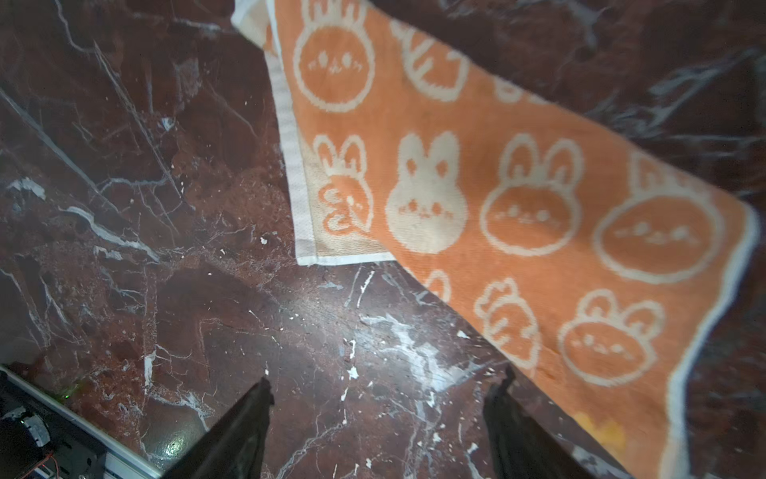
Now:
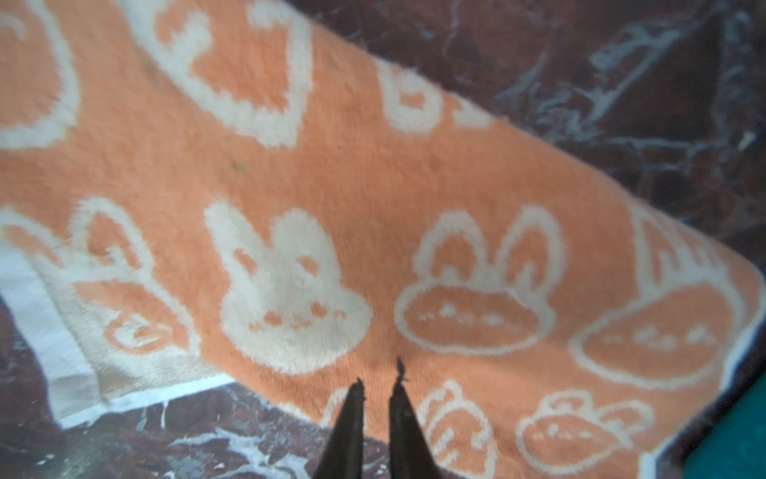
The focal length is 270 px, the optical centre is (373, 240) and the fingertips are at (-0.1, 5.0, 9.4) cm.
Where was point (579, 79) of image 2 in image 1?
[642, 101]
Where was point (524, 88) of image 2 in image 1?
[603, 108]
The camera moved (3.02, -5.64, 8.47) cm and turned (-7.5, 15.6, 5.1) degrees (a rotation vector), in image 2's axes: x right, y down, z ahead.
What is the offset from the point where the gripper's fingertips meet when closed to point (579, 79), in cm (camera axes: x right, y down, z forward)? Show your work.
Match in image 1: (642, 101)
Lens distortion: small
With the camera's turn undone = (642, 101) rotated by (7.5, -15.6, -5.1) degrees = (526, 68)
Parallax in x = 526 - 579 = -53 px
Pixels from centre = 526 - 373 = 153 px
Depth = (focal length * move right - pixels from centre * move ahead) / parallax = (270 * 3.02 - 153 * 8.47) / (-53) = (815.4 - 1295.91) / (-53) = -480.51 / (-53) = 9.1 cm
Right of the camera ≈ 7.0 cm
Down from the camera ≈ -5.1 cm
From the fingertips = (right, down, depth) - fingertips = (7.0, -5.1, 9.1) - (-0.1, 5.0, 9.4) = (7.1, -10.1, -0.3) cm
Between the fingers? no
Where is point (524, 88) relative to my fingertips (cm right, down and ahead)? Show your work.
Match in image 1: (603, 108)
Lens distortion: small
With the camera's turn undone = (603, 108) rotated by (7.5, -15.6, -5.1) degrees = (497, 72)
Parallax in x = 497 - 524 = -27 px
Pixels from centre = 497 - 373 = 124 px
Depth = (focal length * move right - pixels from centre * move ahead) / parallax = (270 * 3.02 - 124 * 8.47) / (-27) = (815.4 - 1050.28) / (-27) = -234.88 / (-27) = 8.7 cm
Right of the camera ≈ 4.9 cm
Down from the camera ≈ -4.6 cm
From the fingertips = (right, down, depth) - fingertips = (4.9, -4.6, 8.7) - (-0.1, 5.0, 9.4) = (5.0, -9.6, -0.7) cm
Between the fingers? no
